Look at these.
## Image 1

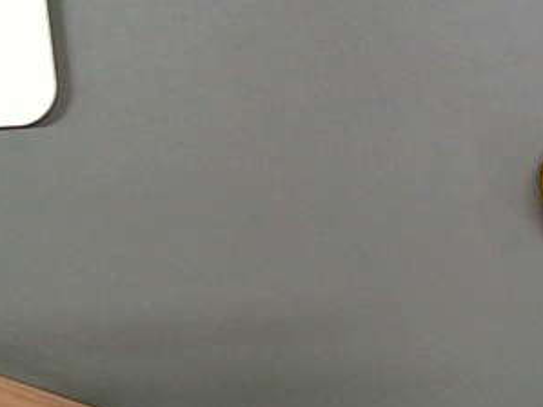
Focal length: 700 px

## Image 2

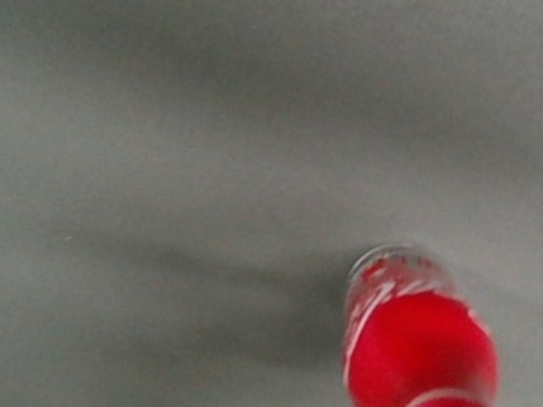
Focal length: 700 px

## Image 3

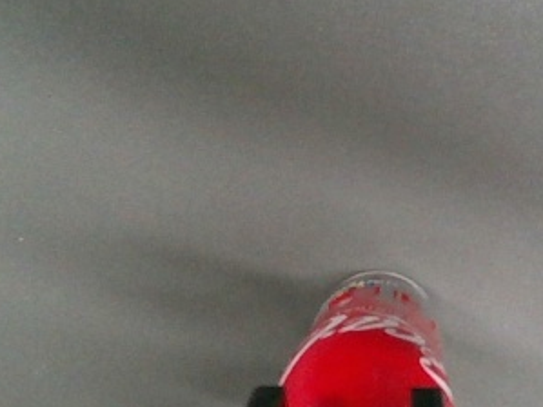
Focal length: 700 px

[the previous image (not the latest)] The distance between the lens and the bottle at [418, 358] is 7.6 in.
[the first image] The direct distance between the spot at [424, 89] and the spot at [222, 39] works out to 6.7 in.
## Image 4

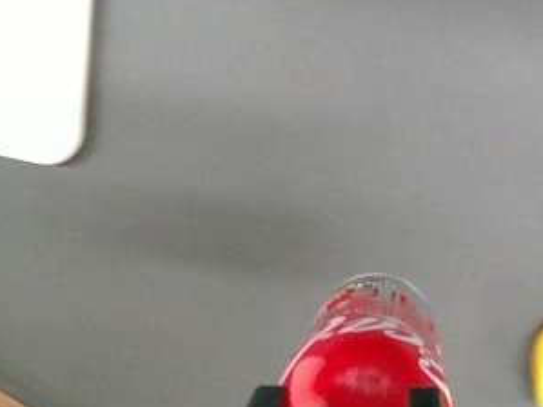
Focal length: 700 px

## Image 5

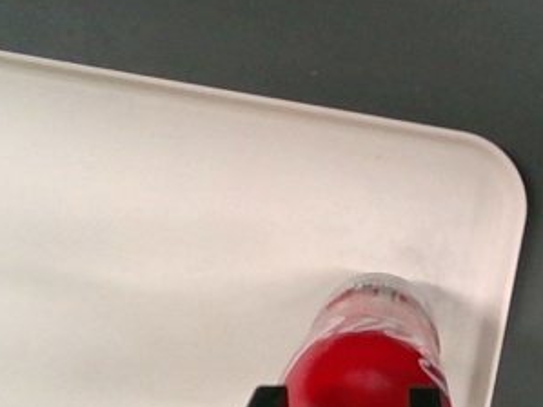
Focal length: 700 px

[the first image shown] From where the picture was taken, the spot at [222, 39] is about 22.9 in away.
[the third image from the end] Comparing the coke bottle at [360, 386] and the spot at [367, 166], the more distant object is the spot at [367, 166].
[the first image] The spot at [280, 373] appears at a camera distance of 24.5 in.
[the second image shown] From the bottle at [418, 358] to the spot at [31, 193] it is 8.6 in.
